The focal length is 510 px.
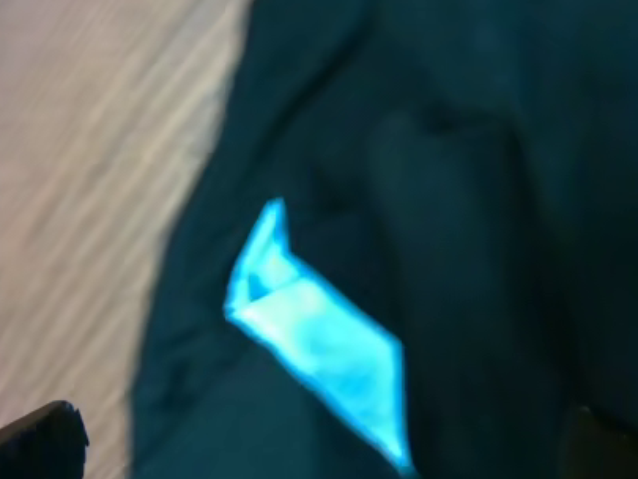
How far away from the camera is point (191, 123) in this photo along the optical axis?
20.5 centimetres

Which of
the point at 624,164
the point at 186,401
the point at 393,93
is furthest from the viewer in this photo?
the point at 186,401

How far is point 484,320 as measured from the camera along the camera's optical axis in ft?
0.51

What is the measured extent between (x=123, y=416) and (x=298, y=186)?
129 mm

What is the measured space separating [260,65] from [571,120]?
0.352ft

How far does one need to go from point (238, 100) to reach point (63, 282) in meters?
0.12

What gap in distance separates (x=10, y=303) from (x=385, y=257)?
0.18 meters

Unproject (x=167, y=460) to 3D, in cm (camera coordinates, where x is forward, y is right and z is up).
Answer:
(20.7, -6.2, -9.0)

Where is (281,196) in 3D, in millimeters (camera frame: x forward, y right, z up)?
(183, -13, 15)

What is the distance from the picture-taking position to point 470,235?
6.10 inches

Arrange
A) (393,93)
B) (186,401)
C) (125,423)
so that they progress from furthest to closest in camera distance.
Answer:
(125,423) > (186,401) > (393,93)

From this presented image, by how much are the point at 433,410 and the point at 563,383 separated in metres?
0.04

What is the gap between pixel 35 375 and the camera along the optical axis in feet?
0.78

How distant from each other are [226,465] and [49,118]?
16.7 cm

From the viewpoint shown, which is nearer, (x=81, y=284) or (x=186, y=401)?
(x=186, y=401)

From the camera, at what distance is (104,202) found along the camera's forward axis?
0.22 m

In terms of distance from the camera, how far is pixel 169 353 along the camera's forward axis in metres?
0.20

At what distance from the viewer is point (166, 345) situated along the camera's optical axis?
20.4 centimetres

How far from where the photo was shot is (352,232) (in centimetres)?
17.4

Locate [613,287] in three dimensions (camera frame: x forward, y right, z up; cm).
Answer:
(15.4, 9.0, -1.5)

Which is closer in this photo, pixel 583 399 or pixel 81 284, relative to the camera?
pixel 583 399

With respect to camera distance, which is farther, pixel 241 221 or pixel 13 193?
pixel 13 193

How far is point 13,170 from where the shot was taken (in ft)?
0.77
